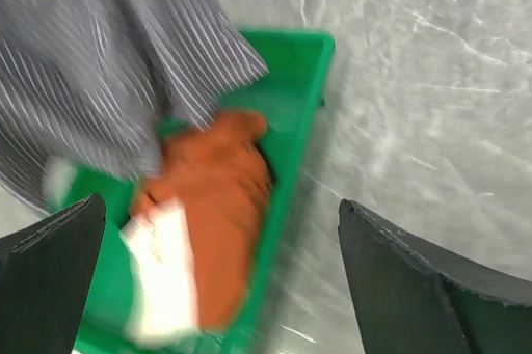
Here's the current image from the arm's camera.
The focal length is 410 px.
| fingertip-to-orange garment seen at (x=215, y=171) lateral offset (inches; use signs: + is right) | -0.7 |
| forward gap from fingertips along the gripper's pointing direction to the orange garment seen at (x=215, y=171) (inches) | 6.8 |
